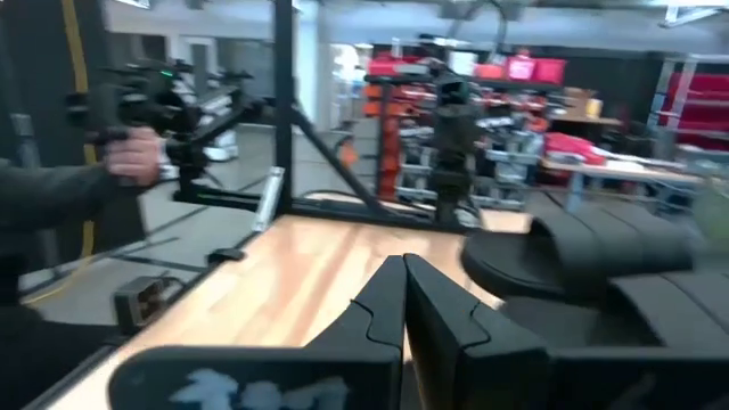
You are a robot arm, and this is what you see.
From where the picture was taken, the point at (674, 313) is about 0.16 meters away.
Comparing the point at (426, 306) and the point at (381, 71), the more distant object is the point at (381, 71).
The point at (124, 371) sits 0.03 meters from the camera.
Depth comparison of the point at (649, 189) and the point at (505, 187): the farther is the point at (649, 189).
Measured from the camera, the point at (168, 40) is 4.16 meters away.
